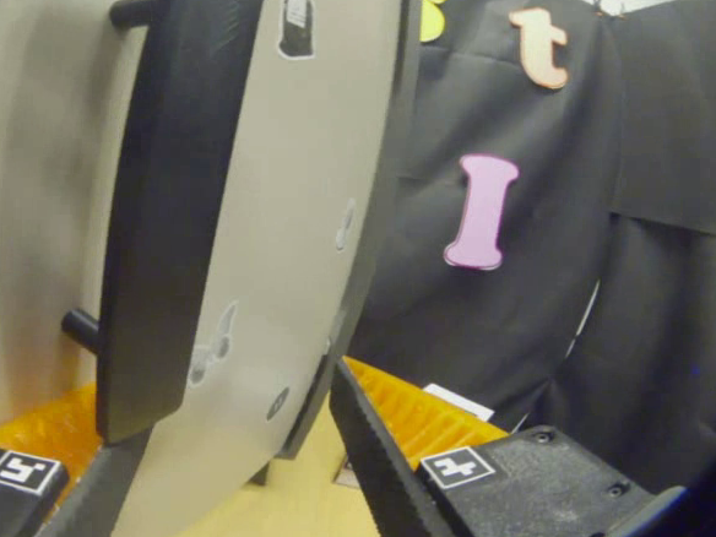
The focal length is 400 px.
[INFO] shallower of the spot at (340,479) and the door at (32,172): the door at (32,172)
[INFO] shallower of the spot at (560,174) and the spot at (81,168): the spot at (81,168)
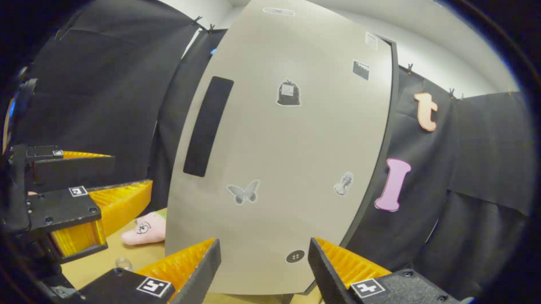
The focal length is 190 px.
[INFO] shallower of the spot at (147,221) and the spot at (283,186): the spot at (283,186)
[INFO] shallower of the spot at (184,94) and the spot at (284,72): the spot at (284,72)
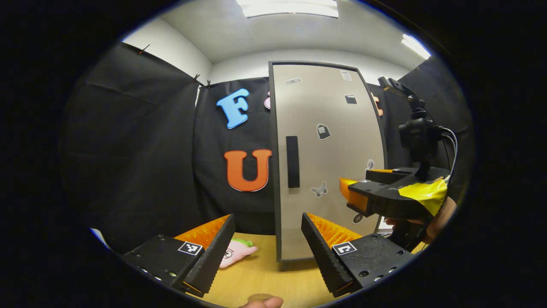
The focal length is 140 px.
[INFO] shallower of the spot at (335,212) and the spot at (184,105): the spot at (335,212)
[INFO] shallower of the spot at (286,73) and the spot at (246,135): the spot at (286,73)
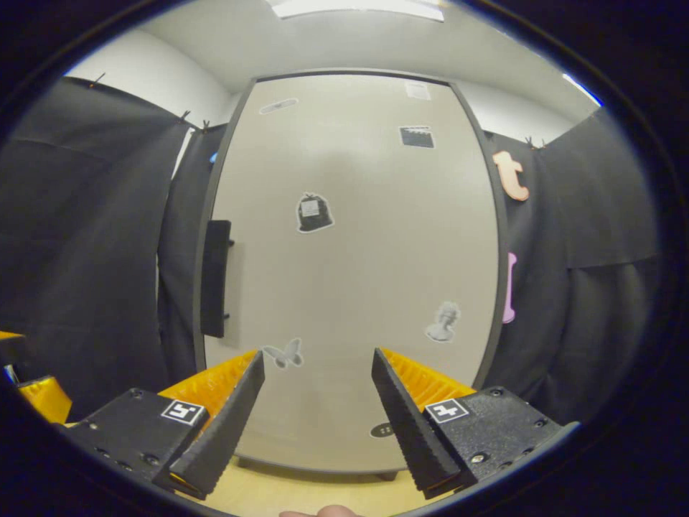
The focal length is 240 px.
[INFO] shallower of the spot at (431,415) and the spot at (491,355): the spot at (431,415)
